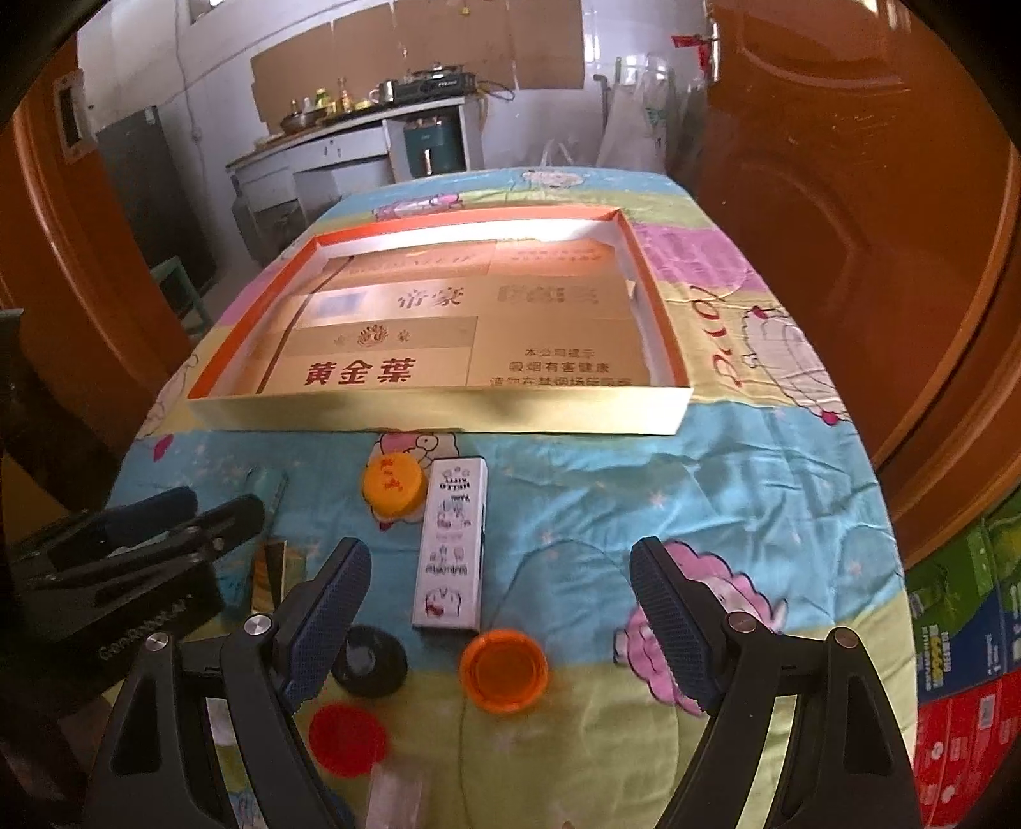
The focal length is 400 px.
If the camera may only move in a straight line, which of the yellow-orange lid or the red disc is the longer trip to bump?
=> the yellow-orange lid
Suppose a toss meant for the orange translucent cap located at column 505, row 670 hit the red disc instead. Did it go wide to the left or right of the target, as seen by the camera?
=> left
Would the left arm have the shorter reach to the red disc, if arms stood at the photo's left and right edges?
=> yes
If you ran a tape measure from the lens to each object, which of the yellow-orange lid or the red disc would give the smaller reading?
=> the red disc
